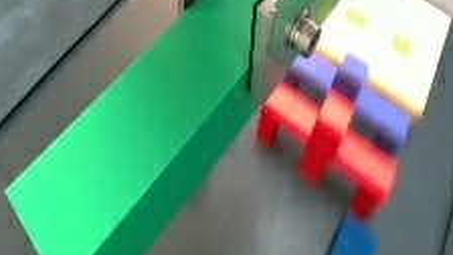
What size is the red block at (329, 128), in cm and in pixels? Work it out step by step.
Physical size ≈ 10.1 cm
Edges: (310, 179), (343, 96)
Size in pixels = sqrt((343 - 310)^2 + (179 - 96)^2) = 89 px
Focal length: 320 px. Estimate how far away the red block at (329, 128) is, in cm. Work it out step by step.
Depth = focal length * physical size / size in pixels = 320 * 10.1 / 89 = 36.3 cm
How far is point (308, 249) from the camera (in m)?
0.38
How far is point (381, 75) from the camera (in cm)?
40.9
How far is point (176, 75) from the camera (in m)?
0.14
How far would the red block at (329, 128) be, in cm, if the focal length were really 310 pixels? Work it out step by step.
Depth = focal length * physical size / size in pixels = 310 * 10.1 / 89 = 35.2 cm
